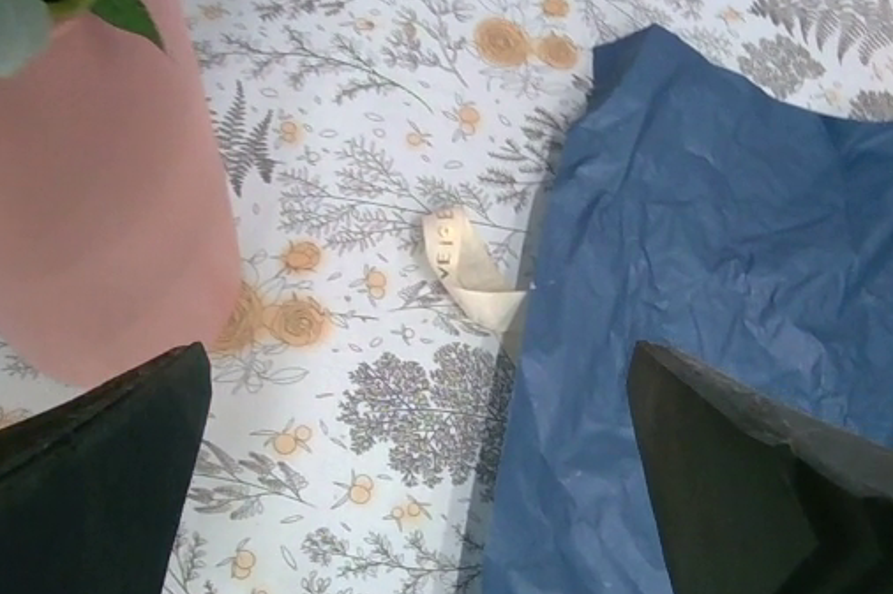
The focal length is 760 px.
Input: To get the salmon-pink vase out of the picture by the longest sideways route, do I slide it left or right?
[1] left
[2] right
Output: [2] right
Input: Which way should the salmon-pink vase be pushed to move it toward the nearest side edge of the photo, right or left?
[1] right
[2] left
Output: [2] left
